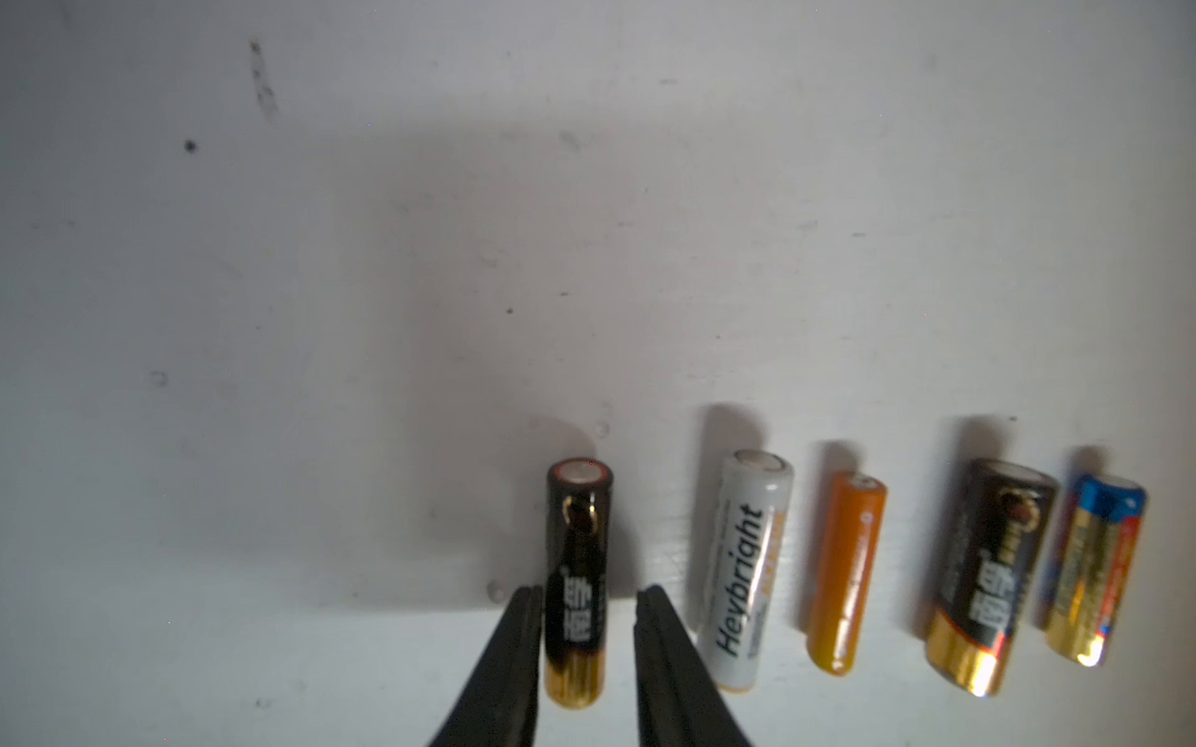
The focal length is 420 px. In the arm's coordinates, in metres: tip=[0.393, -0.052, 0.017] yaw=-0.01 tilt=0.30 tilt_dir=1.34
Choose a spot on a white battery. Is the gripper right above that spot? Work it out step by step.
White battery: at (749, 568)
Where the gripper would land: (593, 603)
Gap right in the picture ≈ 0.031 m
Gap up in the picture ≈ 0.013 m
Picture right, in the arm's axes = (cos(yaw), sin(yaw)) = (cos(-0.01), sin(-0.01)) = (1.000, -0.010)
Picture up, in the arm's axes = (-sin(yaw), cos(yaw)) = (0.010, 1.000)
Move = gap right × picture right + gap up × picture up = 0.031 × (1.000, -0.010) + 0.013 × (0.010, 1.000) = (0.031, 0.013) m
Target = tip + move = (0.393, -0.052) + (0.031, 0.013) = (0.424, -0.039) m
Length of the move = √(0.031² + 0.013²) = 0.034 m
Lined up (within 0.02 m)? 0.034 ≥ 0.02, so no
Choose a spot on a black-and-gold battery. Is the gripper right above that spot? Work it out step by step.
Black-and-gold battery: at (578, 581)
Where the gripper would land: (593, 603)
Gap right in the picture ≈ -0.004 m
Gap up in the picture ≈ 0.012 m
Picture right, in the arm's axes = (cos(yaw), sin(yaw)) = (cos(-0.01), sin(-0.01)) = (1.000, -0.010)
Picture up, in the arm's axes = (-sin(yaw), cos(yaw)) = (0.010, 1.000)
Move = gap right × picture right + gap up × picture up = -0.004 × (1.000, -0.010) + 0.012 × (0.010, 1.000) = (-0.004, 0.012) m
Target = tip + move = (0.393, -0.052) + (-0.004, 0.012) = (0.389, -0.040) m
Length of the move = √((-0.004)² + 0.012²) = 0.013 m
Lined up (within 0.02 m)? 0.013 < 0.02, so yes
